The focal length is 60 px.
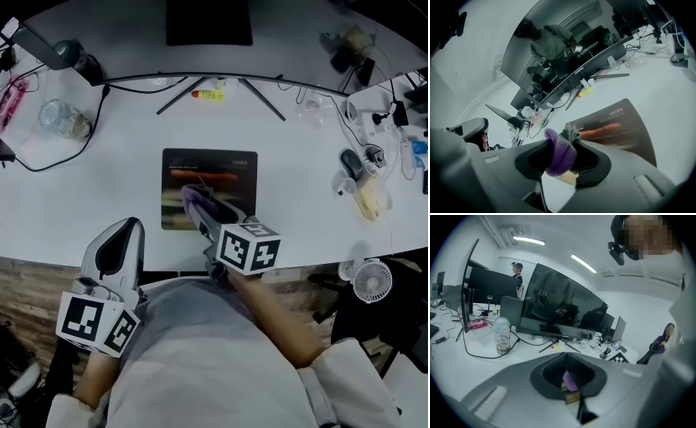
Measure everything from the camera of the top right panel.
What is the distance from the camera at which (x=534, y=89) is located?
1.127 feet

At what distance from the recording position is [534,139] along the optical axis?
0.416 meters

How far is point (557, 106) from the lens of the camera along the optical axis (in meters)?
0.473

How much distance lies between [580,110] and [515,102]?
3.567 ft

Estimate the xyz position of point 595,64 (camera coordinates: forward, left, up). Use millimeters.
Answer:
(292, -182, 247)

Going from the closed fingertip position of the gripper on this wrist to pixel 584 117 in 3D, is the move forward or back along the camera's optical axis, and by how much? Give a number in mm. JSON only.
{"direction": "forward", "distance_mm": 107}

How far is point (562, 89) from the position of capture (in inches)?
16.41

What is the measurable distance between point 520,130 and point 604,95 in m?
1.682

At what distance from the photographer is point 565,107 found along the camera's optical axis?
0.378 metres

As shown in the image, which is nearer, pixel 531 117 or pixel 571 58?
pixel 571 58

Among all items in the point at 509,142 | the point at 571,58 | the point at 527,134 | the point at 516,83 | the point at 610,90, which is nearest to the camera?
the point at 610,90

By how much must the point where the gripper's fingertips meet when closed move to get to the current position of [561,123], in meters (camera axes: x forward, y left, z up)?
(0.192, 0.001, -0.022)

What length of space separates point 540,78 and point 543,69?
0.047m

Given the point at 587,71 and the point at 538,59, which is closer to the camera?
the point at 538,59

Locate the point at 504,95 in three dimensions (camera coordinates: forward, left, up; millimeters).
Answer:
(2504, 2966, 606)

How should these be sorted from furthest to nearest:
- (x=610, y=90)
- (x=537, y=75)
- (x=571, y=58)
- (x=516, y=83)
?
(x=516, y=83) > (x=537, y=75) > (x=571, y=58) > (x=610, y=90)

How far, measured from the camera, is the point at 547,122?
422 millimetres

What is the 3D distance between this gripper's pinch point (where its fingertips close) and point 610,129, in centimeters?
12.1

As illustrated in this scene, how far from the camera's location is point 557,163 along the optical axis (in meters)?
0.079

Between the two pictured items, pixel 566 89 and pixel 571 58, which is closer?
pixel 571 58

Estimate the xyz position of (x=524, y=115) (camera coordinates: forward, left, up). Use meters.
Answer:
(0.345, 0.231, -0.044)

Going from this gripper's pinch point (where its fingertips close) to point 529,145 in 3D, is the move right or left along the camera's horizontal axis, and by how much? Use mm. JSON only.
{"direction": "left", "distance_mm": 37}

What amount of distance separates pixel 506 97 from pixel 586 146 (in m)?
3.870

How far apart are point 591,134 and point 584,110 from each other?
0.344 feet

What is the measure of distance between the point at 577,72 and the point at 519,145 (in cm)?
90.8

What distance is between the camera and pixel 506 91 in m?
2.622

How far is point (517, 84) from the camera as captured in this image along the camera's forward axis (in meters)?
0.326
